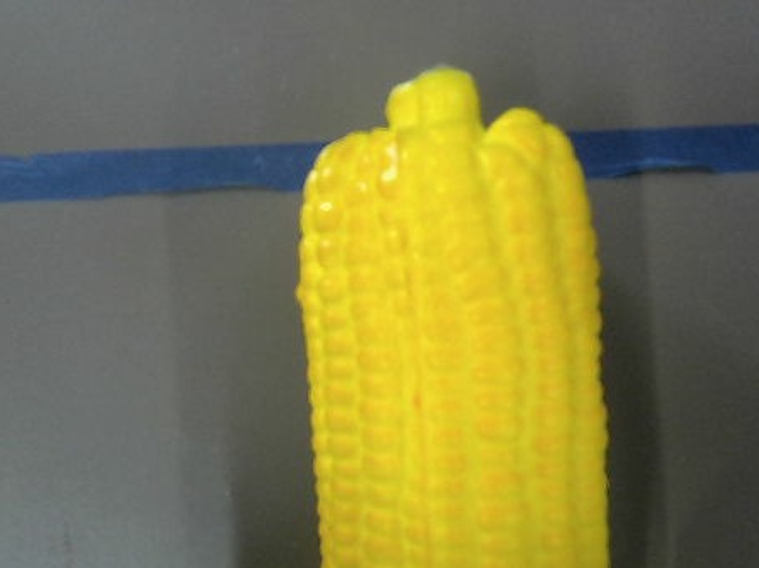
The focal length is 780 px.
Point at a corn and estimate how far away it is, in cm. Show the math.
Pixel: (450, 281)
Opposite edges: (313, 440), (604, 426)
Size in the image = sqrt((604 - 313)^2 + (440 - 426)^2) = 291 px
Physical size: about 4.7 cm
Distance from the camera = focal length * physical size / size in the image = 780 * 4.7 / 291 = 12.6 cm
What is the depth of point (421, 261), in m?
0.116
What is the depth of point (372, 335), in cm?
11.9
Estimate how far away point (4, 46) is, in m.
0.158
